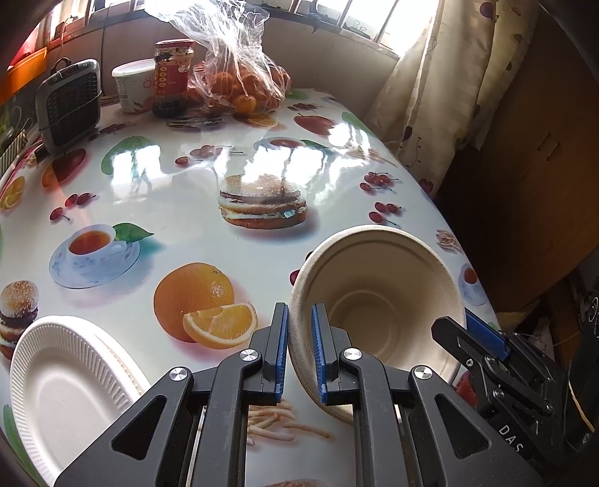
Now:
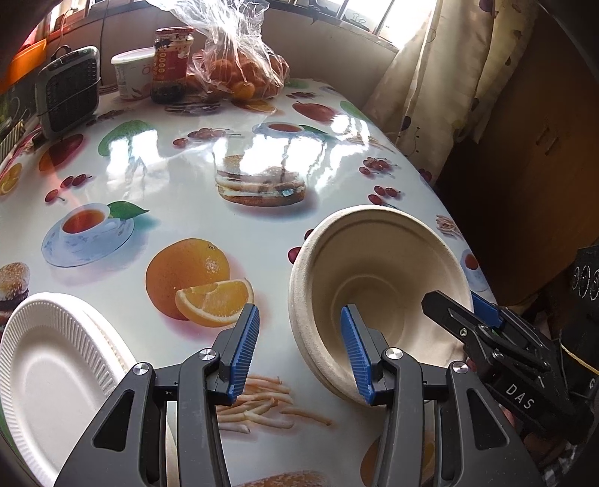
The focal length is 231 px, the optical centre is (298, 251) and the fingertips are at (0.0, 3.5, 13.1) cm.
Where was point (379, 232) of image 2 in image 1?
[378, 251]
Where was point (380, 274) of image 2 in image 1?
[377, 289]
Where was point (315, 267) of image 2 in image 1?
[313, 286]
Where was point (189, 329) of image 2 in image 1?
[197, 351]
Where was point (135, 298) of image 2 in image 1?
[144, 321]
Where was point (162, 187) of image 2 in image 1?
[166, 208]
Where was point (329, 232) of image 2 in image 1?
[328, 253]
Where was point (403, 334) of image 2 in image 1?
[397, 347]
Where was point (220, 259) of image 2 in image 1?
[224, 283]
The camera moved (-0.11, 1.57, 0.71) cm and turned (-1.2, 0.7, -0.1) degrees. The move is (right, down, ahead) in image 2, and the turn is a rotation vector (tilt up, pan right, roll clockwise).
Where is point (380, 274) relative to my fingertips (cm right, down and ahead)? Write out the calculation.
Match in image 1: (377, 289)
Lens distortion: too large to triangulate
Depth by eye ≈ 17.0 cm
Right of the camera ≈ 6.4 cm
Down from the camera ≈ 1.7 cm
Offset = (right, down, depth) - fingertips = (6.4, 1.7, 17.0) - (0.0, 3.5, 13.1) = (6.4, -1.8, 3.9) cm
If I closed now, would that point be between the fingertips? no
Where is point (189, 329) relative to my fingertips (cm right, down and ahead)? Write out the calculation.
Match in image 1: (197, 351)
Lens distortion: too large to triangulate
Depth by eye ≈ 13.4 cm
Right of the camera ≈ -7.2 cm
Down from the camera ≈ 5.1 cm
Offset = (right, down, depth) - fingertips = (-7.2, 5.1, 13.4) - (0.0, 3.5, 13.1) = (-7.2, 1.6, 0.3) cm
If I closed now, would that point be between the fingertips? no
